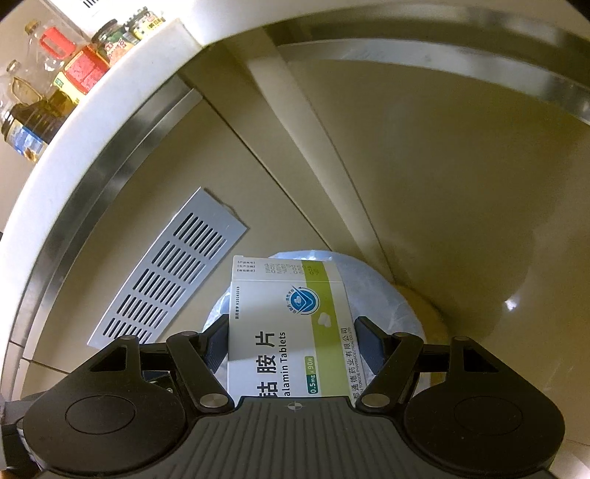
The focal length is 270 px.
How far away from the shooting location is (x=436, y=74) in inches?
3.26

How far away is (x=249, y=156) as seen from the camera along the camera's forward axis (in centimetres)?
26.6

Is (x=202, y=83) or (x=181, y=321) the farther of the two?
(x=181, y=321)

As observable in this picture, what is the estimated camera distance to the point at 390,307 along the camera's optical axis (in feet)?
0.71

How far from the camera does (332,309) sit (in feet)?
0.46

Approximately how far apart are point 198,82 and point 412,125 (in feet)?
0.59

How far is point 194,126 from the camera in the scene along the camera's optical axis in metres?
0.21

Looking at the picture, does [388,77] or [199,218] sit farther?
[199,218]

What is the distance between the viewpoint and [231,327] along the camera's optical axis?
0.420 feet

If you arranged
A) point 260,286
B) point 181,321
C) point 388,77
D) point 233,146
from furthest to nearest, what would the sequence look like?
point 181,321 > point 233,146 > point 260,286 > point 388,77

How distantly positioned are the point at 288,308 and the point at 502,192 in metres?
0.13

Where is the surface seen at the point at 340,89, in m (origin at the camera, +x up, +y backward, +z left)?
(0.102, -0.145, -0.029)

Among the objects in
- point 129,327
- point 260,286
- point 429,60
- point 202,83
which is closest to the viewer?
point 429,60

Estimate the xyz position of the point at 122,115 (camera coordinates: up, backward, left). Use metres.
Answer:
(0.104, -0.155, 0.125)

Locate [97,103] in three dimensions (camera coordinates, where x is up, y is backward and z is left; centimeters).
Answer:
(10.9, -13.8, 13.9)

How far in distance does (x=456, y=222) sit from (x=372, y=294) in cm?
10.4

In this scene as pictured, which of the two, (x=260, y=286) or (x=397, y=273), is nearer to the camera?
(x=260, y=286)

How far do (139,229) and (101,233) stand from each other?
0.128ft

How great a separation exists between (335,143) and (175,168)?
14.3cm

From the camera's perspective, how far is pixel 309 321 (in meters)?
0.13

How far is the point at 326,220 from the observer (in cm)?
38.6

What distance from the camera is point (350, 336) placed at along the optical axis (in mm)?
129

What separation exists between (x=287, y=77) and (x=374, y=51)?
0.10m
